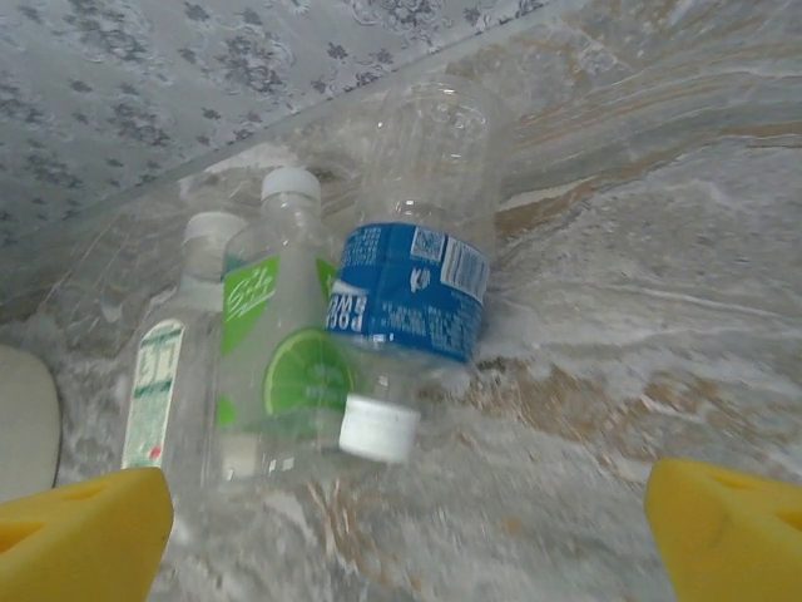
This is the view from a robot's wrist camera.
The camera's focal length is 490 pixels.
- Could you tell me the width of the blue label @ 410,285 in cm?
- The span of the blue label @ 410,285 from edge to edge is 5.9 cm.
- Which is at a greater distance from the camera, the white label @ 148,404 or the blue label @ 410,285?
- Of the white label @ 148,404 and the blue label @ 410,285, the one with the larger depth is the white label.
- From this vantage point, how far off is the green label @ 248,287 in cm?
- Along the camera's viewing axis, the green label @ 248,287 is 22.5 cm out.
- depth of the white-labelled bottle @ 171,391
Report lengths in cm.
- Along the camera's viewing axis, the white-labelled bottle @ 171,391 is 22.4 cm out.
